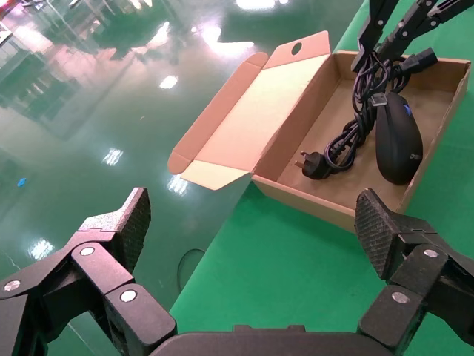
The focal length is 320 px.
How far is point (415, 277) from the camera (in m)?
0.093
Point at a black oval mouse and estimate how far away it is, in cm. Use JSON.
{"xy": [398, 137], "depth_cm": 33.6}
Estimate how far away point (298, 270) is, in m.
0.385
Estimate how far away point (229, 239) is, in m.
0.449
